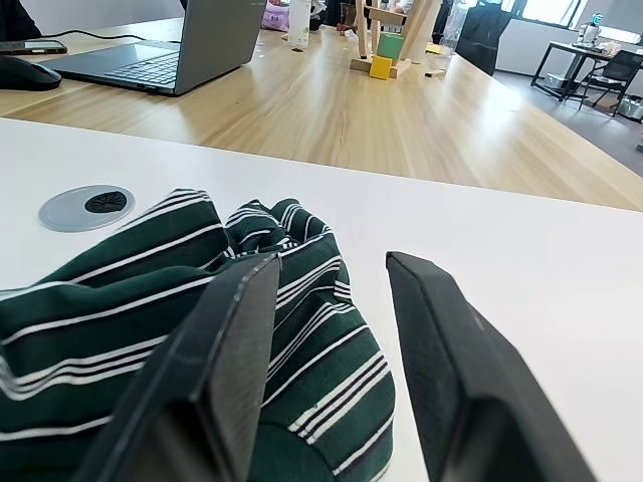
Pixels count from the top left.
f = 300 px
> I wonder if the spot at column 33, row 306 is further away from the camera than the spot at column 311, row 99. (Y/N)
N
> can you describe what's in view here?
a dark green fabric with white stripes lies crumpled on a white tabletop, with two dark gripper fingers in front. behind it is a wood-topped table with an open laptop, a mouse and some small blocks. further back there's another table with a chair in what looks like an office or lab.
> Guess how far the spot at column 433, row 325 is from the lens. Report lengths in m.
0.064 m
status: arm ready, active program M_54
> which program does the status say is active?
the active program is M_54.
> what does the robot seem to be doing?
it looks like it's about to grab or handle the striped fabric on the table.
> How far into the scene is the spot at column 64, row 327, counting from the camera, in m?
0.114 m
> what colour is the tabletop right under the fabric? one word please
white
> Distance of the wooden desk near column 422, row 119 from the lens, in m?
0.543 m
